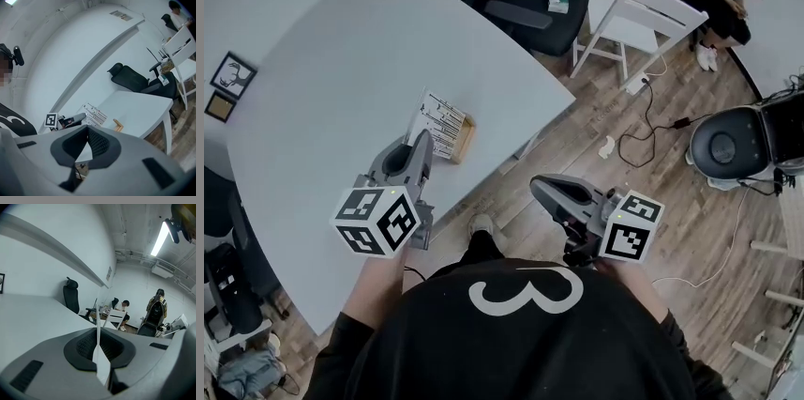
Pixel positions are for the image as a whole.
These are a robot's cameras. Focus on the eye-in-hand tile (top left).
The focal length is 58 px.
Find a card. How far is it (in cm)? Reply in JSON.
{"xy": [93, 112], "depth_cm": 28.8}
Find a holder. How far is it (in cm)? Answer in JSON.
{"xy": [118, 124], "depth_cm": 25.9}
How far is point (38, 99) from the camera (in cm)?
132.8
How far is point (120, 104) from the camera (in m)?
0.488
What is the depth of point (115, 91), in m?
0.966
